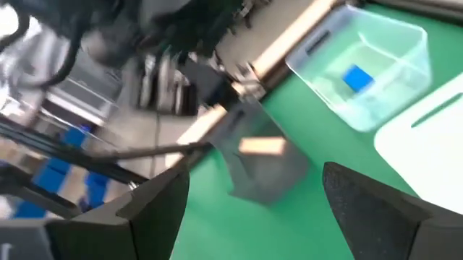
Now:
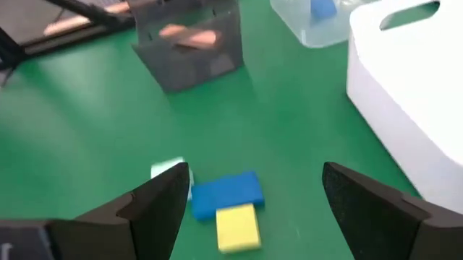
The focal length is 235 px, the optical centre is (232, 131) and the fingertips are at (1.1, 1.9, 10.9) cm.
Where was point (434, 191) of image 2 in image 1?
out of view
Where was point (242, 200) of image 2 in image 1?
out of view
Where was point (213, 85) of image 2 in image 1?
[292, 192]
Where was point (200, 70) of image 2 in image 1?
[277, 177]
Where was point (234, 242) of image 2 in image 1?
out of view
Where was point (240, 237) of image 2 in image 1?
out of view
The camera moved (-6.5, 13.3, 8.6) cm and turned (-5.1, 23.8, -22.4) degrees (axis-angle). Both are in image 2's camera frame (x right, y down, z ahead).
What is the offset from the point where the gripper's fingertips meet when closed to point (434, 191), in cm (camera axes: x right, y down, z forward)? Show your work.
Match in image 1: out of view, so can't triangulate
Depth: about 15.8 cm
Right of the camera = (x - centre x) * depth / focal length = (434 - 232) * 15.8 / 235 = 13.6 cm
Down from the camera = (y - centre y) * depth / focal length = (191 - 131) * 15.8 / 235 = 4.0 cm
Offset = (right, down, depth) - fingertips = (13.6, 4.0, 15.8) - (1.1, 1.9, 10.9) = (12.5, 2.1, 4.9) cm
Between the fingers? no
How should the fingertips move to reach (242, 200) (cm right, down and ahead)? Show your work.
Match in image 1: out of view, so can't triangulate
Depth: about 19.7 cm
Right of the camera = (x - centre x) * depth / focal length = (242 - 232) * 19.7 / 235 = 0.8 cm
Down from the camera = (y - centre y) * depth / focal length = (200 - 131) * 19.7 / 235 = 5.8 cm
Offset = (right, down, depth) - fingertips = (0.8, 5.8, 19.7) - (1.1, 1.9, 10.9) = (-0.3, 3.9, 8.8) cm
Between the fingers? no
